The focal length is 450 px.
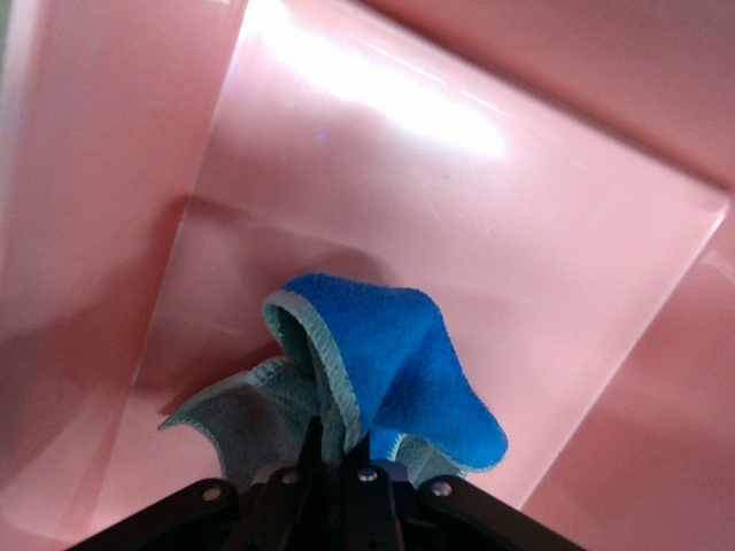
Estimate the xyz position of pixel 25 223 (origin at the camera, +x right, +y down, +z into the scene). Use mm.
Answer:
(-76, -12, 98)

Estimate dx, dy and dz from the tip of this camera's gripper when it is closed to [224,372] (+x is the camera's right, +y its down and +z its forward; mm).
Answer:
(-58, -15, 46)

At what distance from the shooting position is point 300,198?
0.185m

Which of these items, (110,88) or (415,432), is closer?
(110,88)

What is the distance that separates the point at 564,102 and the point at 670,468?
0.534 feet

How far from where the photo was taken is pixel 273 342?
207mm

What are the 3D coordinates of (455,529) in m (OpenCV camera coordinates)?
(0.019, 0.057, 0.099)

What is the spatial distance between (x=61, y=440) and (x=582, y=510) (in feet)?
0.773

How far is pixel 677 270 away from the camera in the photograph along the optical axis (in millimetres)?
211

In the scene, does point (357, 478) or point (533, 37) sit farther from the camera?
point (533, 37)

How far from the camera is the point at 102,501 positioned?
0.753 feet

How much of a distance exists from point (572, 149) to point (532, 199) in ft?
0.084

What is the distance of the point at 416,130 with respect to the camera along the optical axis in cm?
18.0

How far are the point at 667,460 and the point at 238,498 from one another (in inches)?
7.27

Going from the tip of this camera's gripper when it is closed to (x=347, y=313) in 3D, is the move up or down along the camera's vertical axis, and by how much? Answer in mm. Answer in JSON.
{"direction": "up", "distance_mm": 48}

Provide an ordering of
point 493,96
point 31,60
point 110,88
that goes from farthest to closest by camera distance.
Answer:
point 493,96, point 110,88, point 31,60

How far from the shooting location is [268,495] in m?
0.107

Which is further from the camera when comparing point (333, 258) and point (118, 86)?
point (333, 258)

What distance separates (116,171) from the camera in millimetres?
125

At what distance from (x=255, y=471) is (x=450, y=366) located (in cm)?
8.1

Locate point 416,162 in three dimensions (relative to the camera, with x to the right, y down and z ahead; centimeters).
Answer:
(1.9, -4.8, 18.4)

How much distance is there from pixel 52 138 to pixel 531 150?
0.165 meters

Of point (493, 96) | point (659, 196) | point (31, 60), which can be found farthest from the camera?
point (659, 196)

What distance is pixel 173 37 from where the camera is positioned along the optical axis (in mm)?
124

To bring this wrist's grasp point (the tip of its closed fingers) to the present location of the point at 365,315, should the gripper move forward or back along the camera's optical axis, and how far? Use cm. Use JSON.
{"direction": "back", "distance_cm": 2.5}

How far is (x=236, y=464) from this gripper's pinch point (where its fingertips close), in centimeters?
4.1

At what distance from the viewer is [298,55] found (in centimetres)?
16.6
